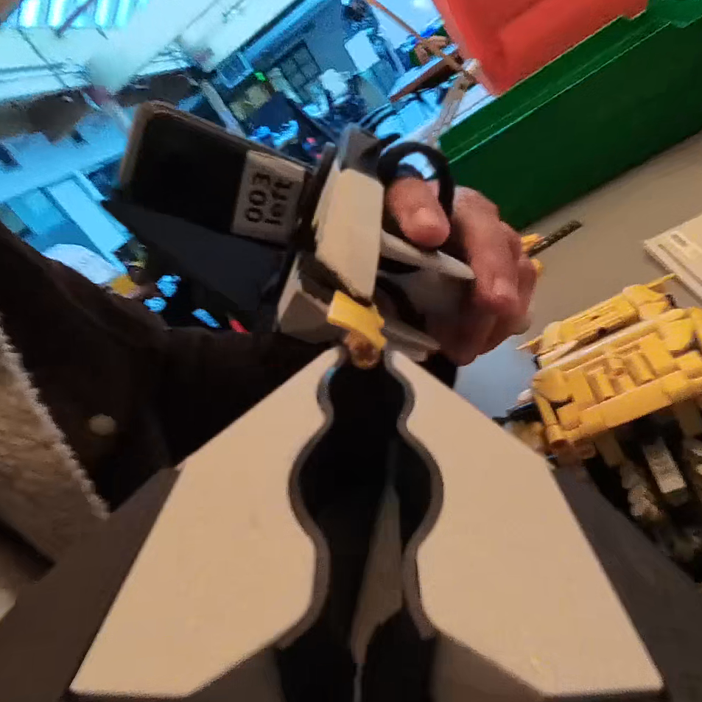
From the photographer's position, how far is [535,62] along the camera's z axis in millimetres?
1084

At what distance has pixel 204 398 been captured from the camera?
1.517 ft

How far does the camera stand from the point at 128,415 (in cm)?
42.0

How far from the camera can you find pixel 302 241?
261 millimetres

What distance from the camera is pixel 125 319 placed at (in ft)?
1.528

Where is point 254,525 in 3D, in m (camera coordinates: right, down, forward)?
(-0.014, 0.026, 0.083)

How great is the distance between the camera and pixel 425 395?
11.4cm

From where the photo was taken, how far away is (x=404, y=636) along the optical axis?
27.4 cm

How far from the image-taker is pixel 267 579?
0.074 m

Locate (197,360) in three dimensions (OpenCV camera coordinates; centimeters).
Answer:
(-12.0, 1.3, 47.3)

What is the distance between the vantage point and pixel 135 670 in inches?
2.48
